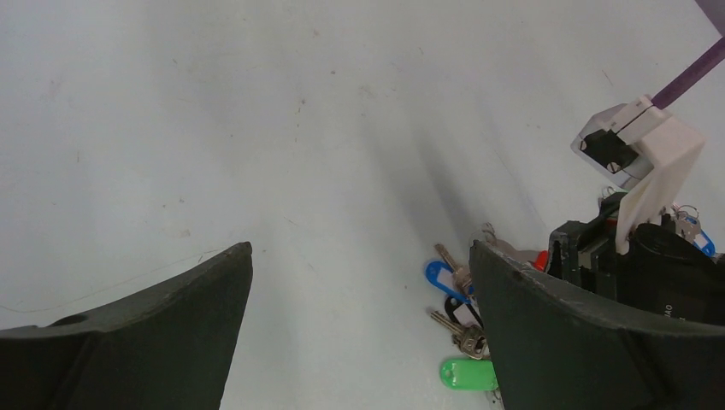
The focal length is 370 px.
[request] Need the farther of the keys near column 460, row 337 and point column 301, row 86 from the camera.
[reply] point column 301, row 86
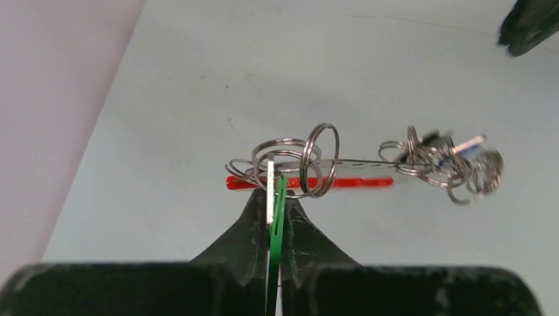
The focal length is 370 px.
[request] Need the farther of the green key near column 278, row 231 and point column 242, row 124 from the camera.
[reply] point column 242, row 124
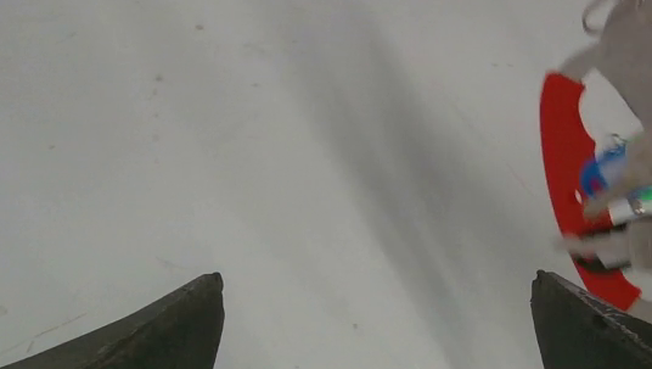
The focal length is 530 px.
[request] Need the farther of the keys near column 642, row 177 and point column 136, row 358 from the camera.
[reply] keys near column 642, row 177
